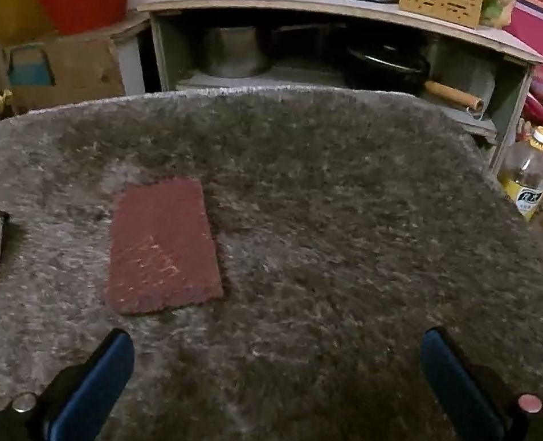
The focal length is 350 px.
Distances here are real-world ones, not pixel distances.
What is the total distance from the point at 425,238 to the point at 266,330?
10.5 cm

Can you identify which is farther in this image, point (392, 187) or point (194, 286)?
point (392, 187)

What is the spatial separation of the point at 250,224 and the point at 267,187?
0.033 metres

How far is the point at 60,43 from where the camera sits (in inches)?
20.23

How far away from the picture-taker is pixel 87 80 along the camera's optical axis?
0.542 metres

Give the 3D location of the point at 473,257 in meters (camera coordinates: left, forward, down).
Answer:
(-0.116, 0.176, 0.021)

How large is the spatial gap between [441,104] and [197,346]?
67.2 cm

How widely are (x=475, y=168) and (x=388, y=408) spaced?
0.195 meters

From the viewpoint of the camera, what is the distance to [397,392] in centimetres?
12.8

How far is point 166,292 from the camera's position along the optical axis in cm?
15.2

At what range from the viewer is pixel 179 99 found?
0.997 feet

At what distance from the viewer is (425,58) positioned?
2.216 feet

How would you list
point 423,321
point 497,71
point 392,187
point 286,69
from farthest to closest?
point 286,69
point 497,71
point 392,187
point 423,321

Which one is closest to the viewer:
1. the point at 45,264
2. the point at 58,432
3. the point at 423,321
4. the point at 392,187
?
the point at 58,432

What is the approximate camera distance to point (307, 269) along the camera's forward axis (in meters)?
0.176

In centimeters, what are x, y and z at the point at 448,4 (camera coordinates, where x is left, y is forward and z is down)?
(-30.7, 47.0, -37.8)

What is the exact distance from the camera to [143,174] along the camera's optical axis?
0.770 ft

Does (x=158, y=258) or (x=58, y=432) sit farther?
(x=158, y=258)

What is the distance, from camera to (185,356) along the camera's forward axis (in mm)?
142

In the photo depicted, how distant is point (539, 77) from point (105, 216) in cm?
117.8

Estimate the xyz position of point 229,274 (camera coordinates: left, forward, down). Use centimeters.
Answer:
(2.1, 17.5, 2.7)

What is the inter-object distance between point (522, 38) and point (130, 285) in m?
1.133

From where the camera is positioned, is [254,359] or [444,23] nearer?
[254,359]
